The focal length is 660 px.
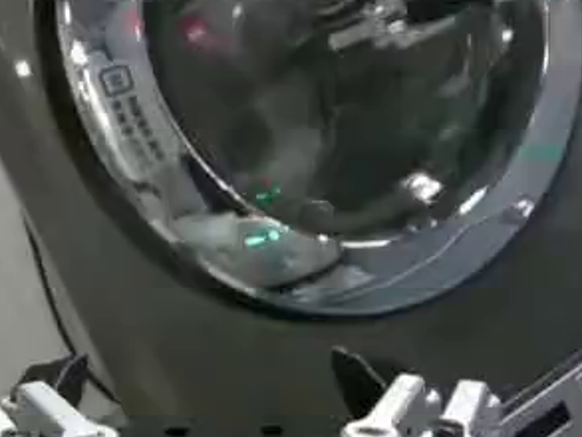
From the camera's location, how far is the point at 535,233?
723 mm

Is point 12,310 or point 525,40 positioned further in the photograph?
point 12,310

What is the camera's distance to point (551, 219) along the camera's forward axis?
0.732 metres

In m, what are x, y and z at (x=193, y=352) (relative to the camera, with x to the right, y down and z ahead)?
(-0.088, 0.120, 0.582)

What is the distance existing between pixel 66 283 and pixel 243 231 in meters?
0.164

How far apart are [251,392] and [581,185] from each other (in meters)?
0.421

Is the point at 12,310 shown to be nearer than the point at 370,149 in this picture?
No

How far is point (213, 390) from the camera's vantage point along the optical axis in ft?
1.919

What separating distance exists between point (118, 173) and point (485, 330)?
396 millimetres

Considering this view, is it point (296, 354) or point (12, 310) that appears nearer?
point (296, 354)

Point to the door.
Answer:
(326, 40)

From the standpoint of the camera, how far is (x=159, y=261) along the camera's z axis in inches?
22.76

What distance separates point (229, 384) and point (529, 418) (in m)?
0.319

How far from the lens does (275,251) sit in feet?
1.964

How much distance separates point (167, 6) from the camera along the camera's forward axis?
1.938 ft

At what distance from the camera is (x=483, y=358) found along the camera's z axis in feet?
2.261

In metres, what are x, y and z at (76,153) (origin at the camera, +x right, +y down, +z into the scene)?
(-0.189, -0.057, 0.555)

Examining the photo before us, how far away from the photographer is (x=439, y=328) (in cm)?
67.1
